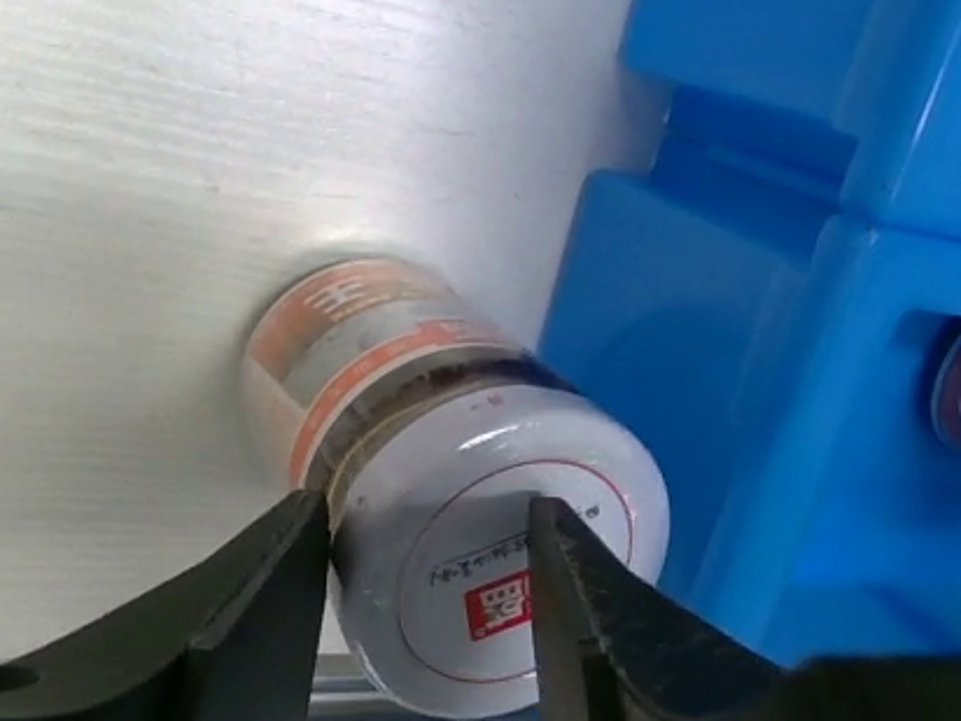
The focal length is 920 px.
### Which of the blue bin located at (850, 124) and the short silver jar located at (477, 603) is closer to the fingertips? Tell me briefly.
The nearer one: the short silver jar.

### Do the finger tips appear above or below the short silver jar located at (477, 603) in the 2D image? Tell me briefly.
In the 2D image, the finger tips are above the short silver jar located at (477, 603).

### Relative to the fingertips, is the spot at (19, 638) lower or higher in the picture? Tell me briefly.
In the picture, the spot at (19, 638) appears lower than the fingertips.

